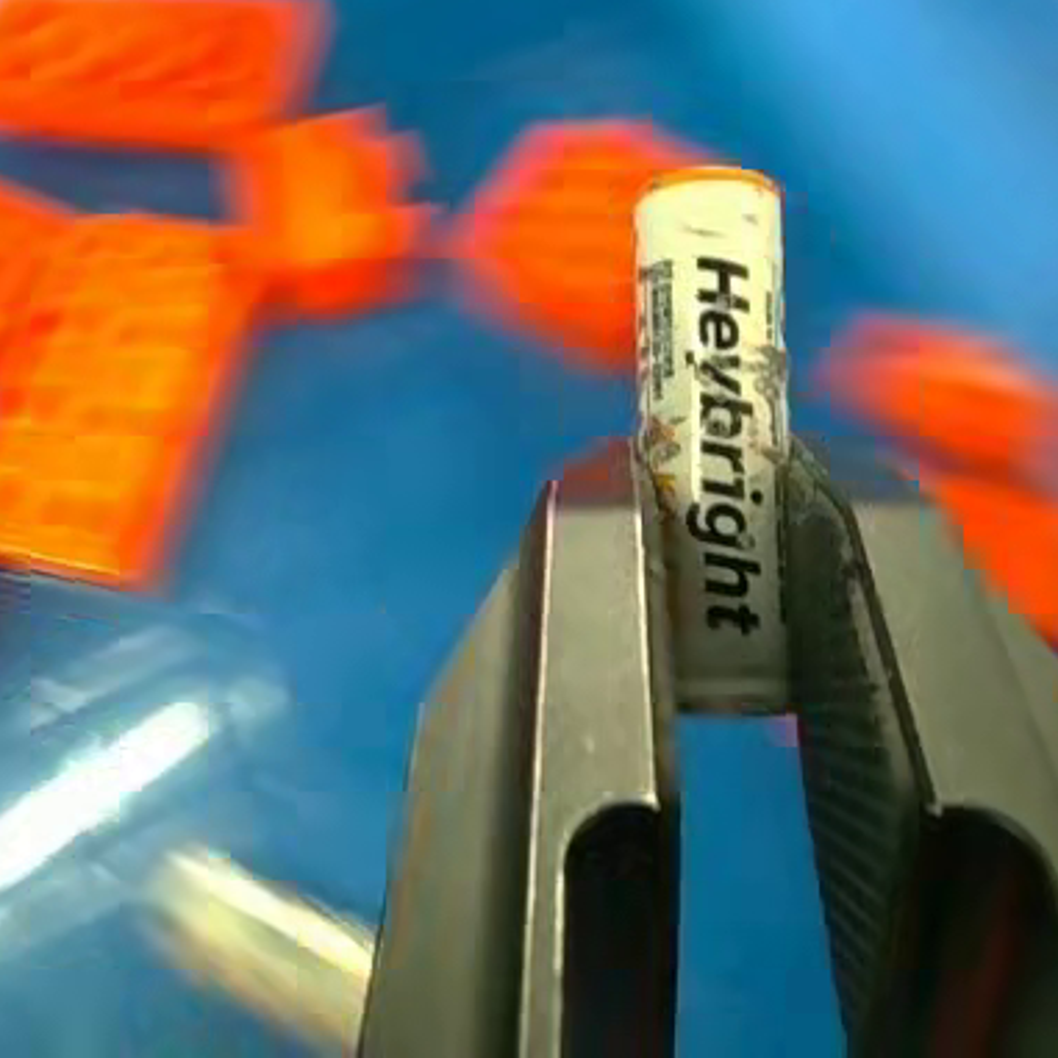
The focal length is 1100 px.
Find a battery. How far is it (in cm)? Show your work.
Pixel: (715, 431)
Opposite edges: (711, 167), (718, 711)
Apparent size = √((718 − 711)² + (711 − 167)²) = 544 px
True size ≈ 4.8 cm
Distance from the camera = focal length × true size / apparent size = 1100 × 4.8 / 544 = 9.7 cm
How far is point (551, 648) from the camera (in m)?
0.07
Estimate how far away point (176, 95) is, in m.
0.20
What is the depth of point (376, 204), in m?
0.18
